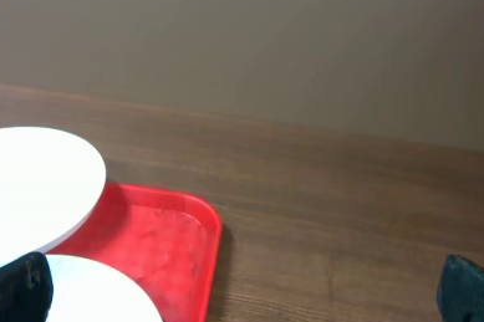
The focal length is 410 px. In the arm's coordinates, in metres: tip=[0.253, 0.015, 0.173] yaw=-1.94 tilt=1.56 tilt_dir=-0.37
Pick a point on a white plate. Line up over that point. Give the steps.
White plate: at (26, 170)
Spot straight below the gripper: below the picture
Offset right in the picture ≈ -0.208 m
Offset up in the picture ≈ 0.283 m
Picture right, in the arm's axes = (cos(yaw), sin(yaw)) = (cos(-1.94), sin(-1.94)) = (-0.361, -0.933)
Picture up, in the arm's axes = (-sin(yaw), cos(yaw)) = (0.933, -0.361)
Move = offset right × picture right + offset up × picture up = -0.208 × (-0.361, -0.933) + 0.283 × (0.933, -0.361) = (0.339, 0.092) m
Goal = tip + move = (0.253, 0.015) + (0.339, 0.092) = (0.592, 0.107) m
Distance to move = √(0.339² + 0.092²) = 0.351 m
Lined up already (within 0.02 m)? 0.351 ≥ 0.02, so no
